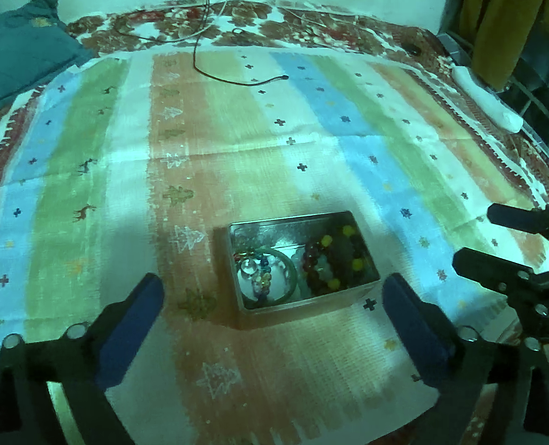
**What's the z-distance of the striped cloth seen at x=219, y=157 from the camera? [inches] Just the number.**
16

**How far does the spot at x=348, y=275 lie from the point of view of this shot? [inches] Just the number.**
12

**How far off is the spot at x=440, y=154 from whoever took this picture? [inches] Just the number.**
21

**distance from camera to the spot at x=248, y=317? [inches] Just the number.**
9

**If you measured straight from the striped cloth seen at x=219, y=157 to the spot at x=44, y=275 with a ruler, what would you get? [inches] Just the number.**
12

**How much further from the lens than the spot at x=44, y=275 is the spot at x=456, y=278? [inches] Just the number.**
4

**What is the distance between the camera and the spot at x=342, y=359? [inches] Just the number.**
10

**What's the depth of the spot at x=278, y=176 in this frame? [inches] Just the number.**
16

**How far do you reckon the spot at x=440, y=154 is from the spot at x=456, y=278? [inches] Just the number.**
13

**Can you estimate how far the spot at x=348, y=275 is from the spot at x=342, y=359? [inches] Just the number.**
4

